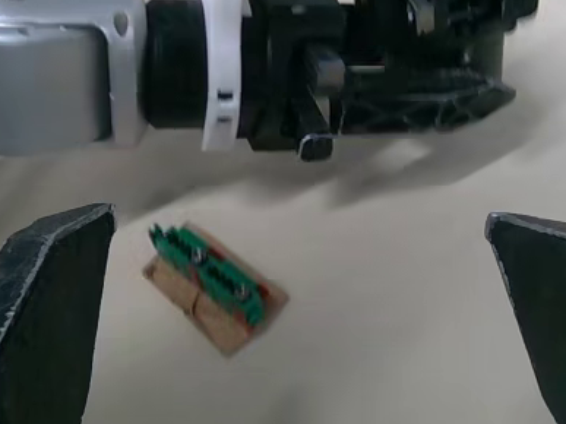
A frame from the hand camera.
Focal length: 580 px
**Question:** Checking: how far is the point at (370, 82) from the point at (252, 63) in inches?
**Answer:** 1.6

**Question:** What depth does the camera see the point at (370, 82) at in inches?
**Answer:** 7.6

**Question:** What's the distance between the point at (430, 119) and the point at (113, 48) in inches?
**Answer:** 4.5

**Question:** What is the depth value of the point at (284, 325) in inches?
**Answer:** 7.7

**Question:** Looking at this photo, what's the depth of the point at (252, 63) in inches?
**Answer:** 7.3

